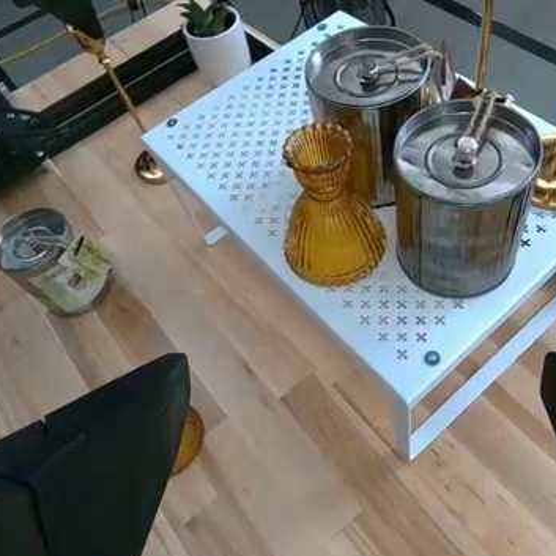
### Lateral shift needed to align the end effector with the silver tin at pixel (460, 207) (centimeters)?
right by 5.5

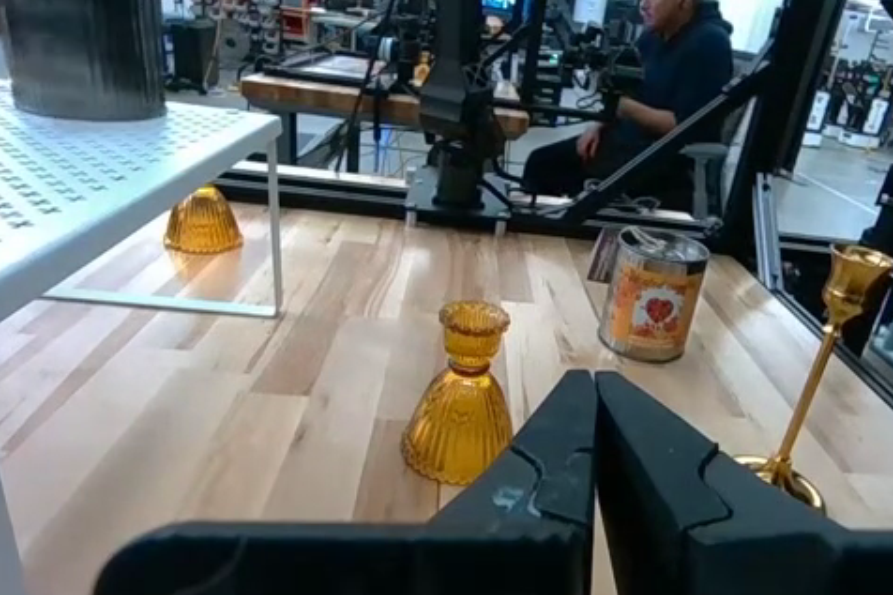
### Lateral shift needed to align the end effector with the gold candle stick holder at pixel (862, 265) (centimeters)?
right by 14.9

